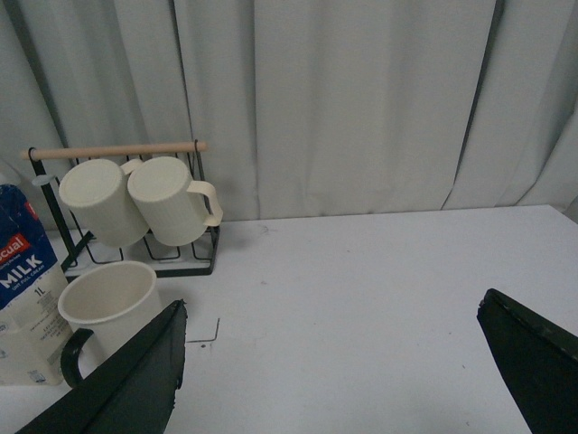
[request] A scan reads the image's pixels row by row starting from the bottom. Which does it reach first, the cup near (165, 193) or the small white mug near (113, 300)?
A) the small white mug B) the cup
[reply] A) the small white mug
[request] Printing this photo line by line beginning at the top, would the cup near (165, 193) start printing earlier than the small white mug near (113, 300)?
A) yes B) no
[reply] A) yes
